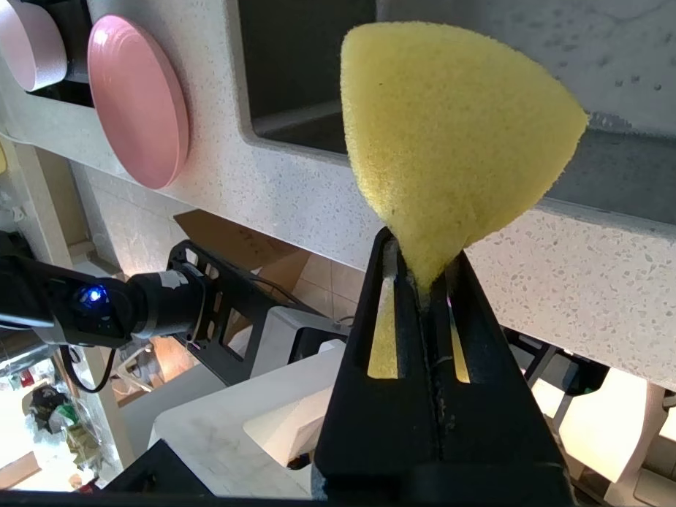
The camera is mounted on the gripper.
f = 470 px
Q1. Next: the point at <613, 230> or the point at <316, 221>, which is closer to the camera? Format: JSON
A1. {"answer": "point at <613, 230>"}

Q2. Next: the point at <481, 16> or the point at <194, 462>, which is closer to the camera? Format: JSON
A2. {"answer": "point at <194, 462>"}

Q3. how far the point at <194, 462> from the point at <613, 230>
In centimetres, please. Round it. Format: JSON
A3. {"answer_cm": 31}

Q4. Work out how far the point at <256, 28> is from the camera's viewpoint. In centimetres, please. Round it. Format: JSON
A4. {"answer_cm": 48}

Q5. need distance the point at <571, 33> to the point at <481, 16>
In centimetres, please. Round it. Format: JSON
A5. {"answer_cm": 10}

